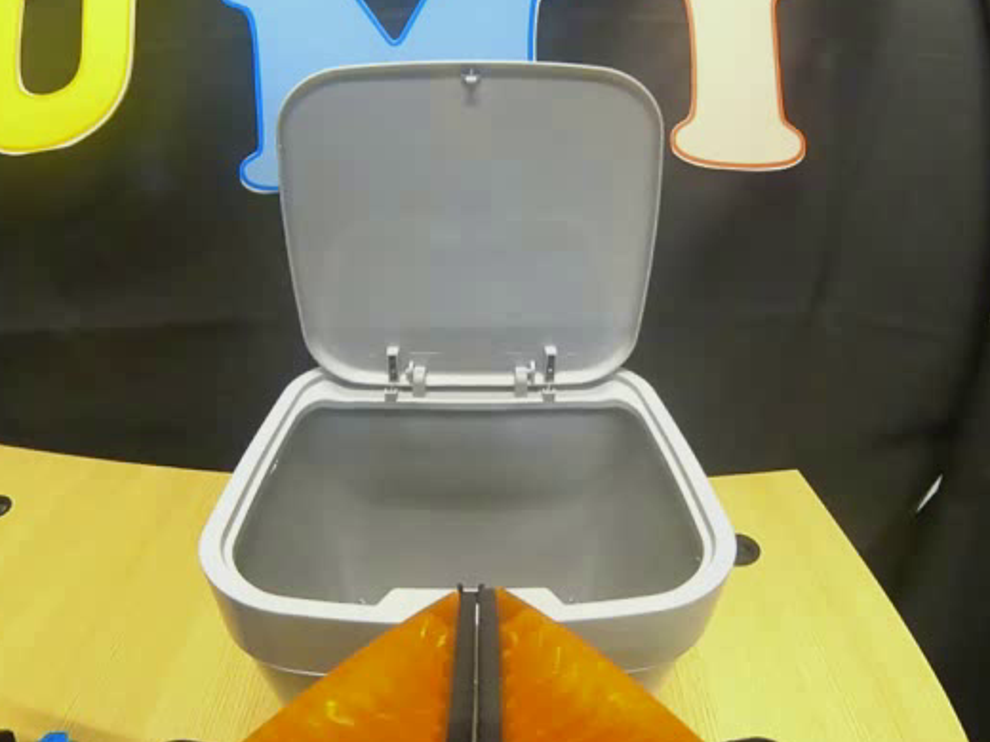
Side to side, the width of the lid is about 19 centimeters.
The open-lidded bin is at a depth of 36 centimeters.
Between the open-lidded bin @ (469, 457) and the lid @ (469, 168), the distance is 19 centimeters.
